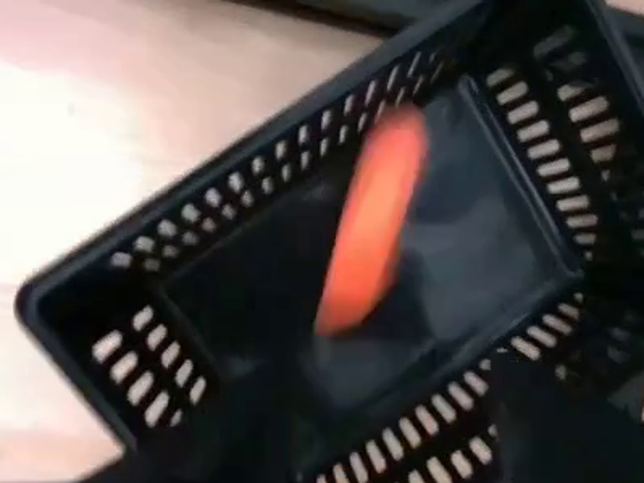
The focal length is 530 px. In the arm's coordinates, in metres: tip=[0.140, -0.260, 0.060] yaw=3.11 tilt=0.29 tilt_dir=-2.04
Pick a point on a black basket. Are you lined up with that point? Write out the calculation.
Black basket: pixel (494, 226)
Spot straight below the gripper: (355, 329)
Offset right in the picture ≈ 0.049 m
Offset up in the picture ≈ 0.034 m
Picture right, in the arm's axes = (cos(yaw), sin(yaw)) = (cos(3.11), sin(3.11)) = (-1.000, 0.032)
Picture up, in the arm's axes = (-sin(yaw), cos(yaw)) = (-0.032, -1.000)
Move = offset right * picture right + offset up * picture up = 0.049 * (-1.000, 0.032) + 0.034 * (-0.032, -1.000) = (-0.050, -0.032) m
New position = tip + move = (0.140, -0.260) + (-0.050, -0.032) = (0.090, -0.292) m
Length of the move = sqrt((-0.050)^2 + (-0.032)^2) = 0.059 m
Lined up (within 0.02 m)? 0.059 >= 0.02, so no
